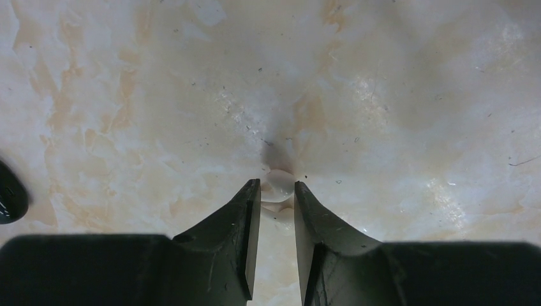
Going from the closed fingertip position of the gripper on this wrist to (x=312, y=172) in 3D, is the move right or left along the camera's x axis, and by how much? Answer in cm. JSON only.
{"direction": "right", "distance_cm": 2.2}

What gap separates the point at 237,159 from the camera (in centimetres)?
16.3

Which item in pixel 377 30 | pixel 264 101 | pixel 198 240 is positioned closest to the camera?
pixel 198 240

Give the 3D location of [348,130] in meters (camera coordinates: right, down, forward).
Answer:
(0.038, -0.012, 0.142)

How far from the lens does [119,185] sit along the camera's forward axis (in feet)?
0.622

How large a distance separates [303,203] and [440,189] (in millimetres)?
90

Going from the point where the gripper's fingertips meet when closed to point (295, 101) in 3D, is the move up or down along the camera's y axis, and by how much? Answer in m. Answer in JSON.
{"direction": "up", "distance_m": 0.045}

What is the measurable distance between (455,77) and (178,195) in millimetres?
171

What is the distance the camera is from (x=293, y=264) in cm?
20.5

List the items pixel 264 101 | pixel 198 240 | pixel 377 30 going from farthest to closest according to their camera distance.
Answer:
pixel 264 101
pixel 377 30
pixel 198 240

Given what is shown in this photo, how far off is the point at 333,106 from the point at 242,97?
47 millimetres

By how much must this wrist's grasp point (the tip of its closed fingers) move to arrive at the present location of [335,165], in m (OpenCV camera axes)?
(0.034, -0.012, 0.005)

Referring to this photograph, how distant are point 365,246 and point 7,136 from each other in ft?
0.766

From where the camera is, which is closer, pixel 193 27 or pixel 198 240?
pixel 198 240

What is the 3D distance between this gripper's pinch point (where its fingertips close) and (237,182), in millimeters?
33

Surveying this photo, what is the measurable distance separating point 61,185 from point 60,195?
1.2cm

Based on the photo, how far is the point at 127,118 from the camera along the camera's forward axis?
0.160 meters

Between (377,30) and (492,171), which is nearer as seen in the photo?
(377,30)

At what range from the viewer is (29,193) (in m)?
0.210

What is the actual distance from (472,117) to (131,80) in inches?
6.80

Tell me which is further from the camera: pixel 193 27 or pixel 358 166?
pixel 358 166

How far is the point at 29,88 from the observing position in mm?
160

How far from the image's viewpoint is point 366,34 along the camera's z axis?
0.118 metres

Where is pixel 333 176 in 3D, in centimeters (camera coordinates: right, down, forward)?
(3.4, 1.4, 15.9)

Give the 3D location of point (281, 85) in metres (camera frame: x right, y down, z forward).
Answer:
(0.003, -0.033, 0.135)

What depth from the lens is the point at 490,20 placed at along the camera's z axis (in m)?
0.108

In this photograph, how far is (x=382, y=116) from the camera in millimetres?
136
